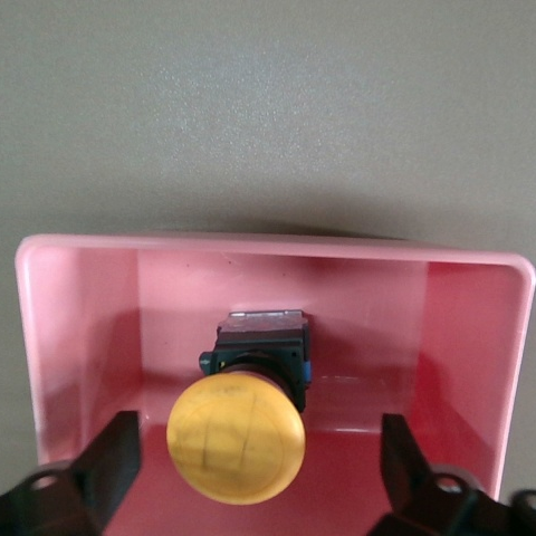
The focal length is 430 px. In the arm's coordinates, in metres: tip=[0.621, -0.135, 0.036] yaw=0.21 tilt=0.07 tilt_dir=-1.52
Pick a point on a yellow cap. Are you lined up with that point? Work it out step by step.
Yellow cap: at (236, 452)
Spot straight below the gripper: (264, 427)
Gap right in the image ≈ -0.004 m
Gap up in the image ≈ 0.019 m, ignoring height (the point only appears below the landing spot because of the viewpoint)
Image right, in the arm's axes = (cos(yaw), sin(yaw)) = (cos(0.21), sin(0.21)) = (0.978, 0.208)
Image up, in the arm's axes = (-sin(yaw), cos(yaw)) = (-0.208, 0.978)
Move = gap right · image right + gap up · image up = -0.004 · (0.978, 0.208) + 0.019 · (-0.208, 0.978) = (-0.008, 0.018) m
New position = tip + move = (0.621, -0.135) + (-0.008, 0.018) = (0.613, -0.117) m
Length of the move = √((-0.008)² + 0.018²) = 0.01970 m
Lined up (within 0.02 m)? 0.01970 < 0.02, so yes
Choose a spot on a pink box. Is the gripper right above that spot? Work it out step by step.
Pink box: at (79, 336)
Spot straight below the gripper: (264, 427)
Gap right in the image ≈ -0.060 m
Gap up in the image ≈ 0.040 m
Image right, in the arm's axes = (cos(yaw), sin(yaw)) = (cos(0.21), sin(0.21)) = (0.978, 0.208)
Image up, in the arm's axes = (-sin(yaw), cos(yaw)) = (-0.208, 0.978)
Move = gap right · image right + gap up · image up = -0.060 · (0.978, 0.208) + 0.040 · (-0.208, 0.978) = (-0.067, 0.027) m
New position = tip + move = (0.621, -0.135) + (-0.067, 0.027) = (0.554, -0.108) m
Length of the move = √((-0.067)² + 0.027²) = 0.072 m
Lined up (within 0.02 m)? 0.072 ≥ 0.02, so no
